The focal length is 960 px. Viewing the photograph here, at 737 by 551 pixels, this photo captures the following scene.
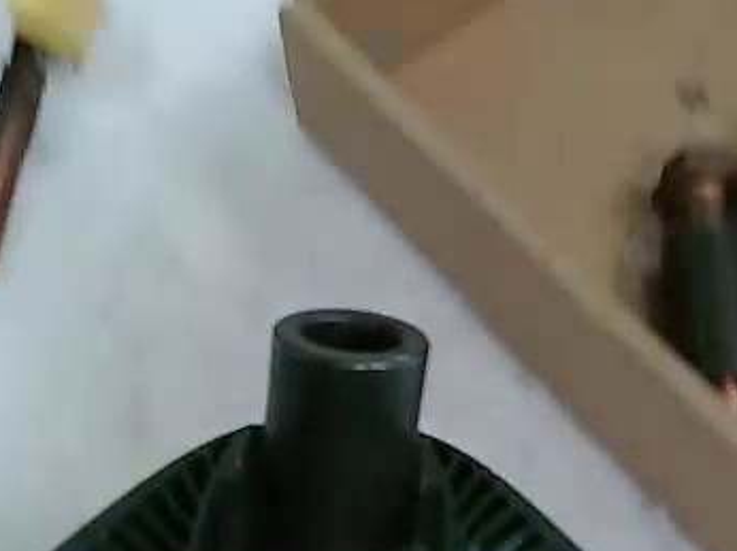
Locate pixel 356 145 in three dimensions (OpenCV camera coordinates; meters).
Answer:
(-0.003, -0.029, 0.212)

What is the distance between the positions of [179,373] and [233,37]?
0.091m

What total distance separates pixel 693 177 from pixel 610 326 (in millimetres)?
62

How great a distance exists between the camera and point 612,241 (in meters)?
0.222

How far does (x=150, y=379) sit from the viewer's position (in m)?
0.204

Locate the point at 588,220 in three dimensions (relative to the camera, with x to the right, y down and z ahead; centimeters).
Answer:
(5.1, -1.3, 22.5)

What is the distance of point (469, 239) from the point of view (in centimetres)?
19.5

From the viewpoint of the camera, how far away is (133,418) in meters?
0.201

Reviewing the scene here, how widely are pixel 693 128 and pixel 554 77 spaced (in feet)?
0.118

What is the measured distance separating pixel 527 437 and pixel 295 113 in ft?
0.314

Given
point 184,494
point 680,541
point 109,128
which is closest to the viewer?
point 184,494

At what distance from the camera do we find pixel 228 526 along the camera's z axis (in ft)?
0.370

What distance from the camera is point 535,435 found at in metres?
0.200

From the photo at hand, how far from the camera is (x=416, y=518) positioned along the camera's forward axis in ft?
0.388

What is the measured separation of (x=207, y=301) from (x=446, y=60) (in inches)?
3.49

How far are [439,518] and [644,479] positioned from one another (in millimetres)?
94

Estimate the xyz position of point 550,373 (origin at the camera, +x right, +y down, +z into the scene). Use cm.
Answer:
(3.8, 2.0, 20.0)

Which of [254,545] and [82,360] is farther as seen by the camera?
[82,360]

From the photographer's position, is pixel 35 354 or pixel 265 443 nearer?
pixel 265 443

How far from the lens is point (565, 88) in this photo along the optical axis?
243 millimetres

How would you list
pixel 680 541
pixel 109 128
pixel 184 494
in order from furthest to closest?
pixel 109 128 > pixel 680 541 > pixel 184 494

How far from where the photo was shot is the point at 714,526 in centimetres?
17.9

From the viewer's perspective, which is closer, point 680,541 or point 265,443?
point 265,443
